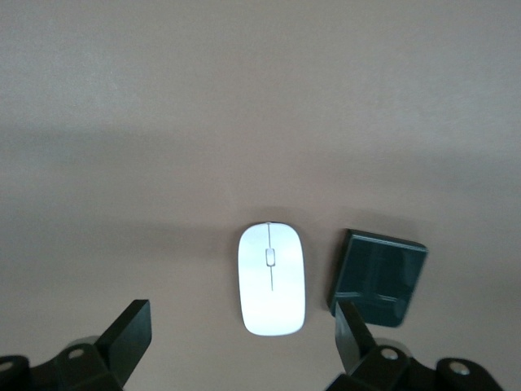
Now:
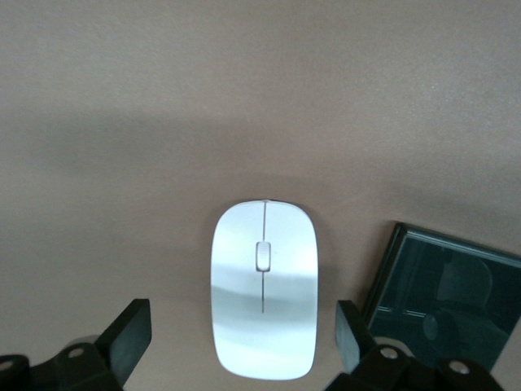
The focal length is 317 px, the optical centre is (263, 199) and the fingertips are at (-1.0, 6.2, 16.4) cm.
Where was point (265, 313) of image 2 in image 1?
[274, 291]
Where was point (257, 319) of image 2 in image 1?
[269, 296]
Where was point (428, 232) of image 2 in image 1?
[365, 234]
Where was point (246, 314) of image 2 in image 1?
[262, 293]
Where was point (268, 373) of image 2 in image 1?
[276, 331]
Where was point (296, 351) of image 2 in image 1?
[293, 314]
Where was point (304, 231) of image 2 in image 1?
[294, 240]
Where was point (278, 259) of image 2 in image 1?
[280, 258]
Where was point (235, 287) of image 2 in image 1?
[254, 277]
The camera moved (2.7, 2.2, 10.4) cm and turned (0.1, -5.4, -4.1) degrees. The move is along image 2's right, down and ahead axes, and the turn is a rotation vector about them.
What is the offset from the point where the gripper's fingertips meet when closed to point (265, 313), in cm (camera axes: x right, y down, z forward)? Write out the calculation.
Match in image 1: (274, 291)
Lens distortion: small
With the camera's turn undone = (274, 291) rotated by (-0.1, 5.4, 4.1) degrees = (297, 294)
Disparity in x = 297 - 265 = 32 px
Pixels from centre = 297 - 263 = 34 px
Depth = (focal length × move right - pixels from centre × move ahead) / disparity = (317 × 2.7 - 34 × 10.4) / 32 = (855.9 - 353.6) / 32 = 502.3 / 32 = 15.7 cm
Right of the camera = (x - centre x) × depth / focal length = (265 - 263) × 15.7 / 317 = 0.1 cm
Down from the camera = (y - centre y) × depth / focal length = (313 - 199) × 15.7 / 317 = 5.6 cm
Offset = (right, down, depth) - fingertips = (0.1, 5.6, 15.7) - (-1.0, 6.2, 16.4) = (1.1, -0.6, -0.7) cm
If I closed now, would that point be between the fingertips? yes
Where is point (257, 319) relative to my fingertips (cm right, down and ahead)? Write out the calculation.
Match in image 1: (269, 296)
Lens distortion: small
With the camera's turn undone = (269, 296) rotated by (-0.1, 5.4, 4.1) degrees = (292, 298)
Disparity in x = 292 - 257 = 35 px
Pixels from centre = 292 - 263 = 29 px
Depth = (focal length × move right - pixels from centre × move ahead) / disparity = (317 × 2.7 - 29 × 10.4) / 35 = (855.9 - 301.6) / 35 = 554.3 / 35 = 15.8 cm
Right of the camera = (x - centre x) × depth / focal length = (257 - 263) × 15.8 / 317 = -0.3 cm
Down from the camera = (y - centre y) × depth / focal length = (319 - 199) × 15.8 / 317 = 6.0 cm
Offset = (right, down, depth) - fingertips = (-0.3, 6.0, 15.8) - (-1.0, 6.2, 16.4) = (0.7, -0.2, -0.6) cm
If I closed now, would that point be between the fingertips? yes
